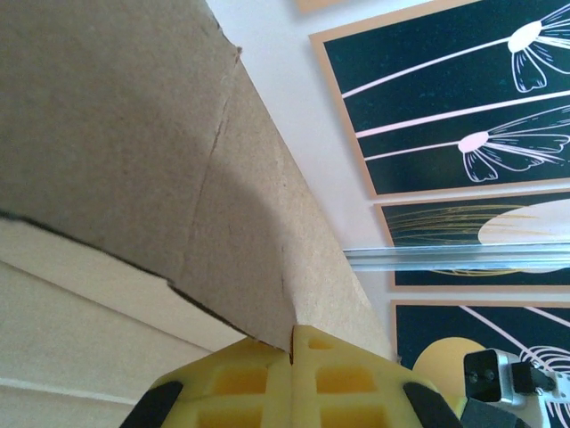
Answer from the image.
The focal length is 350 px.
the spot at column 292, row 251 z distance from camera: 10.4 centimetres
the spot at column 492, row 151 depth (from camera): 44.1 centimetres
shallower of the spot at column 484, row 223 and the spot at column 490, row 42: the spot at column 490, row 42
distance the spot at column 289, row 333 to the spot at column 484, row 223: 65.8 centimetres
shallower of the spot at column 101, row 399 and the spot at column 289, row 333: the spot at column 289, row 333
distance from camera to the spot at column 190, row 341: 28.9 centimetres
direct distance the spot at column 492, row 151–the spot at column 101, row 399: 48.0 centimetres
